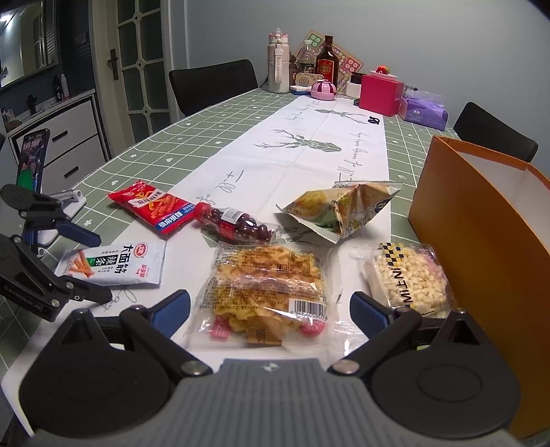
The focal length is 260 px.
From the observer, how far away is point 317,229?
23.4cm

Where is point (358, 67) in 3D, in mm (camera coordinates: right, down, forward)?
(362, -689, 869)

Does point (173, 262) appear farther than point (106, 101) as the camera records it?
No

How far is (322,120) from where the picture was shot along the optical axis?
1.940 ft

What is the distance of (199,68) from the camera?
745mm

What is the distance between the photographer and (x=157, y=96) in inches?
55.18

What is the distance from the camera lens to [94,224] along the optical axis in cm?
28.4

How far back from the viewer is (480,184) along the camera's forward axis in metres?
0.160

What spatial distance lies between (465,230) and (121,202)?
0.395m

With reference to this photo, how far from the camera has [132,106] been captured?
152.2 cm

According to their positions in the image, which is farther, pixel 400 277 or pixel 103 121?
pixel 103 121

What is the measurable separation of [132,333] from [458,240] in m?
0.252

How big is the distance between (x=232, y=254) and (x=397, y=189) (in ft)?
0.569

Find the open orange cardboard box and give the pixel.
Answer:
(481, 220)

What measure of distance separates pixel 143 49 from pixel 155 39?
13.2 centimetres

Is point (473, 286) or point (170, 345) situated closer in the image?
point (170, 345)

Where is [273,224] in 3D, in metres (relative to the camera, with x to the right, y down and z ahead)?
(0.002, -0.009, 0.269)

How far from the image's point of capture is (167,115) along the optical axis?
147.0 centimetres

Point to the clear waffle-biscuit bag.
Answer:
[268,292]
